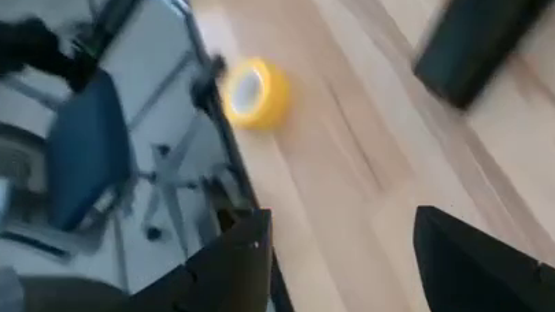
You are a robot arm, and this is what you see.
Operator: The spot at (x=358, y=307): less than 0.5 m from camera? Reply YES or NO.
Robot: YES
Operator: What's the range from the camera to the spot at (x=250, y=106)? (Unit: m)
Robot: around 0.393 m
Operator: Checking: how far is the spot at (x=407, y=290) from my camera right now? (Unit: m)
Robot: around 0.279 m
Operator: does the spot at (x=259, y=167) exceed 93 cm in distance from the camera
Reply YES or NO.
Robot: NO
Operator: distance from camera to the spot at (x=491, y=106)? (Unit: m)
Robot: around 0.264 m
